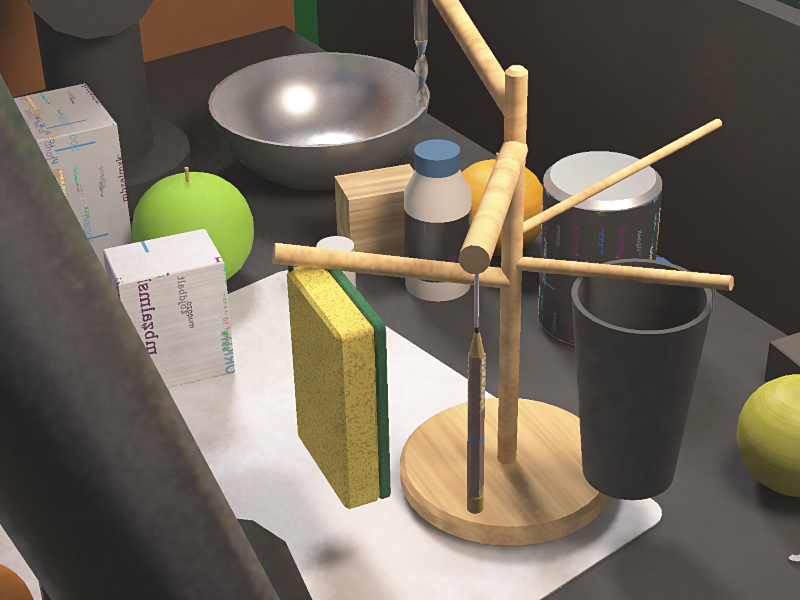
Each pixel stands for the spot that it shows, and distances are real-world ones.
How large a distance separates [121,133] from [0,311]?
71.3 centimetres

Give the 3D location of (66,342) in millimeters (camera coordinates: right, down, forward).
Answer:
(-96, 12, 429)

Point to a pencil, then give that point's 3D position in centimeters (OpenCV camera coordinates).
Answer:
(476, 424), at (3.4, 5.6, 66.8)

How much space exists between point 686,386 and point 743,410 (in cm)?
10.3

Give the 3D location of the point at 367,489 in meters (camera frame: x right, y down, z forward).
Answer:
(-0.017, 0.098, 0.770)

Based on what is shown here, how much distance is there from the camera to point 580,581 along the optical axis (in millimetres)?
788

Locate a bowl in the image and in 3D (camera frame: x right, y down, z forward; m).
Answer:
[317,116], at (-0.068, -0.151, 1.227)

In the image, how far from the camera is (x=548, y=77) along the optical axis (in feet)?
3.90

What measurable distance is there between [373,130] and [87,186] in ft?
0.98

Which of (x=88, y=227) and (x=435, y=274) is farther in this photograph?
(x=88, y=227)

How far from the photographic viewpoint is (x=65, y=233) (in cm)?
42.7

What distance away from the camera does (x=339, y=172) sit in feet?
3.62

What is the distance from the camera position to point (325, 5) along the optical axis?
57.34 inches

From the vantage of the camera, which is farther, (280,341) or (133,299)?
(280,341)

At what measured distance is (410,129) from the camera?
3.668ft

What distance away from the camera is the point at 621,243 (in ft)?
3.02

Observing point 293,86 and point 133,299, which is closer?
point 133,299

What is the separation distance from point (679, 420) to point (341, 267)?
0.620 feet

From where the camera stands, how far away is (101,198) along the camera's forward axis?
99.4 cm
